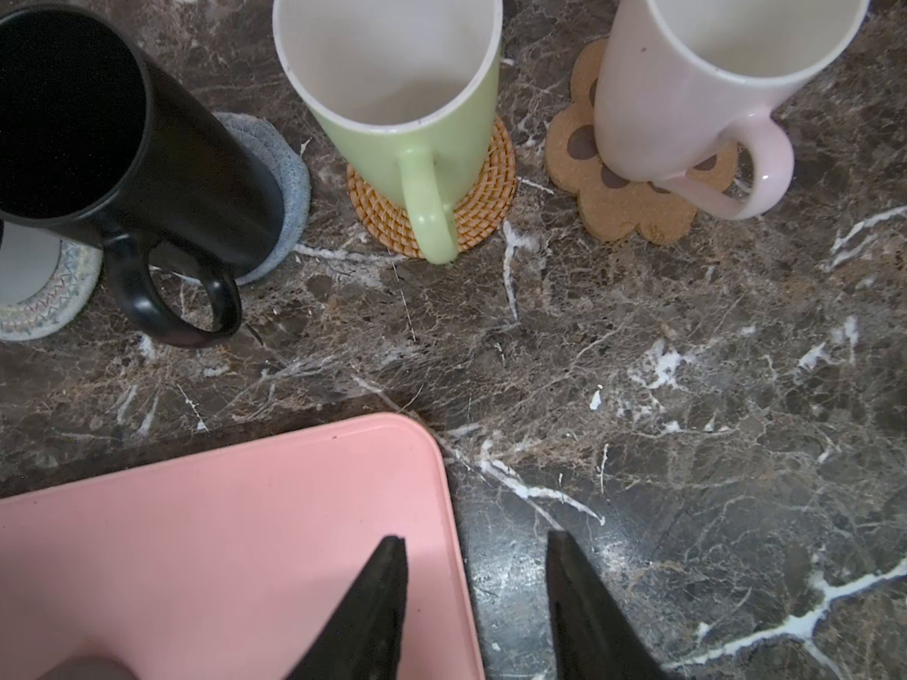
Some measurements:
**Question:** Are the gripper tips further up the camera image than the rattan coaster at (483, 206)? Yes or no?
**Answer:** no

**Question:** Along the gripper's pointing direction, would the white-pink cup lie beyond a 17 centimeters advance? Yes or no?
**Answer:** no

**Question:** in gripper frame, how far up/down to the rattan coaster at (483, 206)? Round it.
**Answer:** up 5 centimeters

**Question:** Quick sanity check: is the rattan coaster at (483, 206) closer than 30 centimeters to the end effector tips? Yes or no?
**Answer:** yes

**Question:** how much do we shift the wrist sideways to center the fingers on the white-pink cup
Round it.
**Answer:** right 8 centimeters

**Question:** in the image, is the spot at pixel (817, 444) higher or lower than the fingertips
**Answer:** higher

